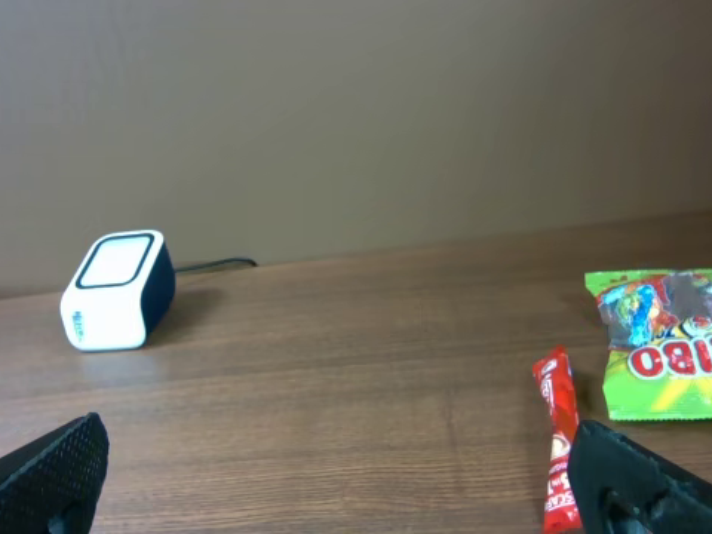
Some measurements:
<question>to reach the small red snack packet seen at (552, 370) do the jaws go right?</question>
<answer>Yes.</answer>
<question>How deep is the small red snack packet seen at (552, 370) relative to the fingertips, in the gripper's pointing direction?</question>
<answer>0.218 m.</answer>
